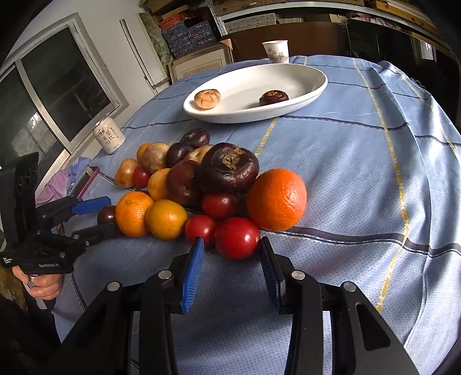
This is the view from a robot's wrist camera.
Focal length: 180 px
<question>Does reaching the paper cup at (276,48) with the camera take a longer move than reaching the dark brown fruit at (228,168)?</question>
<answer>yes</answer>
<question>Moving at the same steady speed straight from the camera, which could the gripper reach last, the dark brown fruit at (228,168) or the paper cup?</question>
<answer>the paper cup</answer>
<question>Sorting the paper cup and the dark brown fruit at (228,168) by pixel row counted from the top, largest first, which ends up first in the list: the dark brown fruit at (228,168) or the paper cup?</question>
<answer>the dark brown fruit</answer>
